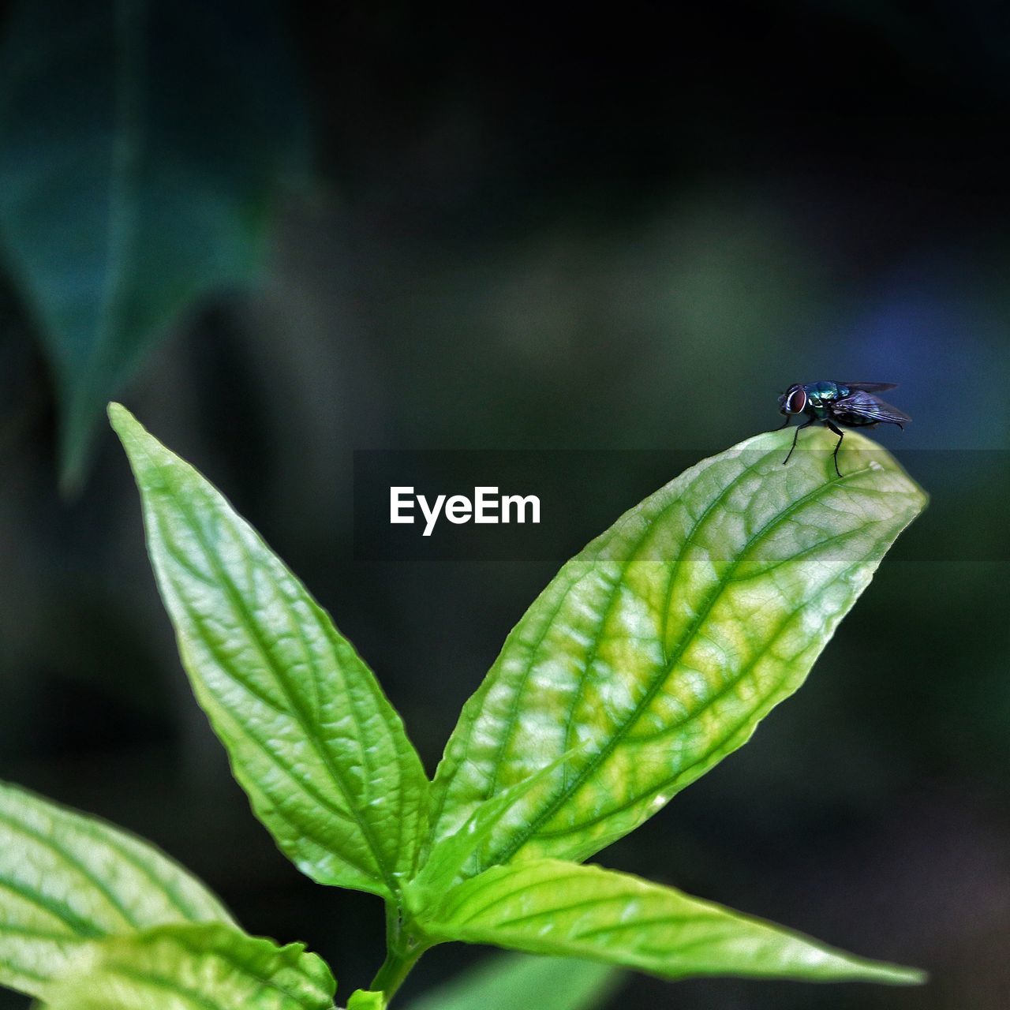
Estimate the true distance between the green stem @ (396, 955) and the fly @ (839, 408).
A. 11.8 centimeters
B. 22.6 centimeters
C. 6.1 centimeters
D. 43.6 centimeters
C
Estimate the camera's range to the green stem.
A. 4.8 centimeters
B. 19.7 centimeters
C. 9.7 centimeters
C
For this image, determine the depth of the fly.
A. 5.6 centimeters
B. 12.9 centimeters
C. 8.5 centimeters
B
